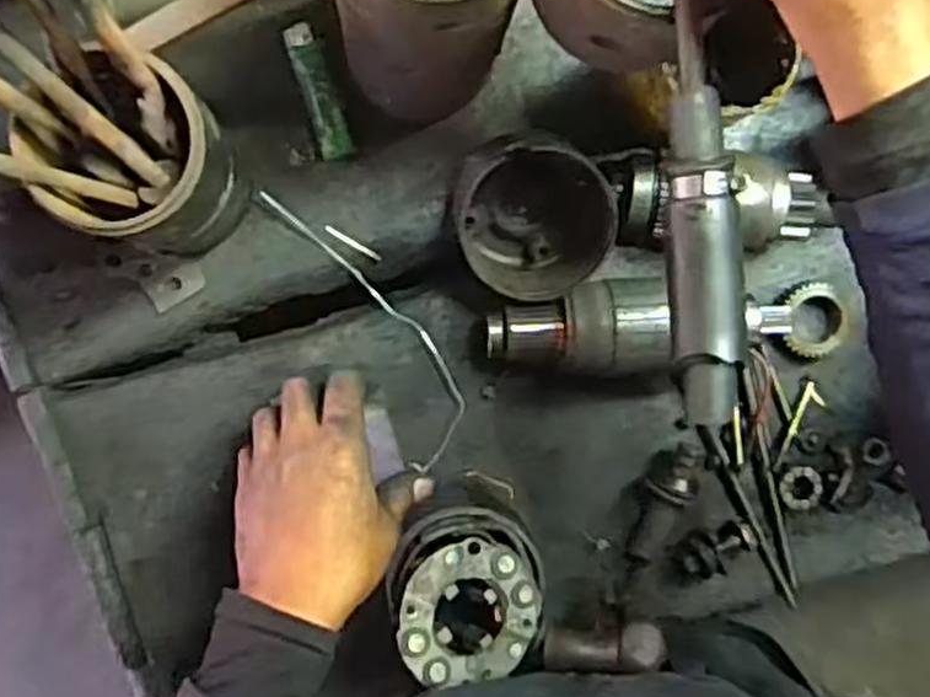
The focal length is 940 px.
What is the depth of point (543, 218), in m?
0.54
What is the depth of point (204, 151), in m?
0.44
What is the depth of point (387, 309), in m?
0.57
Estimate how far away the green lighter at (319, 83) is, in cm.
56.8
